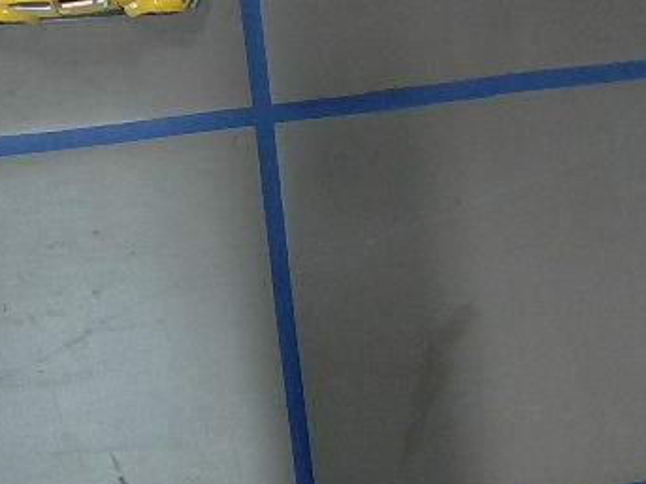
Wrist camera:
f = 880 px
Could you estimate how far point [400, 36] is from the camera, in cm?
46.3
Give me the range from the camera to point [643, 302]. Report lengths in cm.
50.2
Find the real distance, not the image one, between point [635, 0] and point [515, 125]. Report lengths in cm.
8.8
Point [515, 125] is how far from the camera, in cm?
47.8
Report the depth value at point [564, 360]. Report lengths in cm.
50.2
Depth reading at point [558, 392], in cm?
50.4
